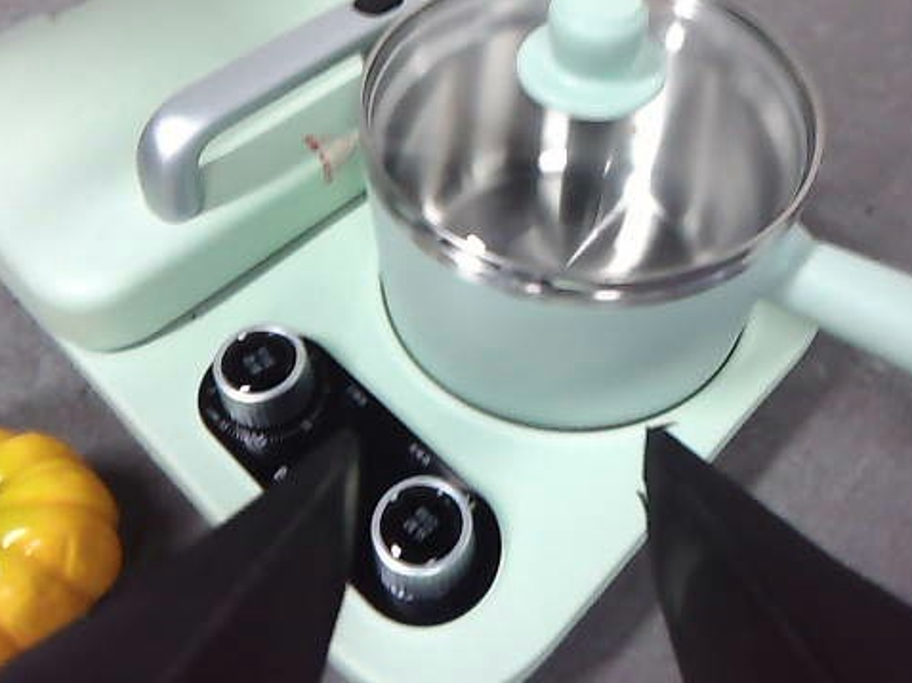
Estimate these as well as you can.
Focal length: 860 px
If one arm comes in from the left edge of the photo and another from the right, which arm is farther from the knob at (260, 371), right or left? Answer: right
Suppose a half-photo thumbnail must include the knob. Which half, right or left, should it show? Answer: left
